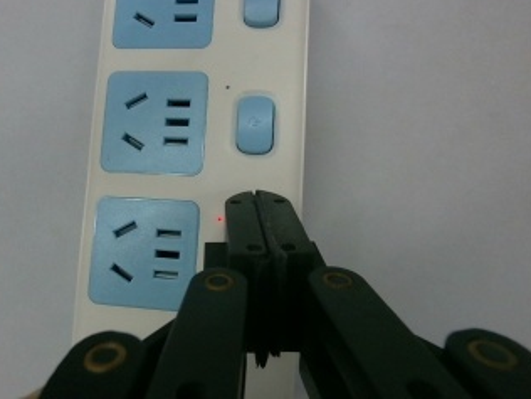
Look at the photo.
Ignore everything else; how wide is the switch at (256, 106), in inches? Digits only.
0.4
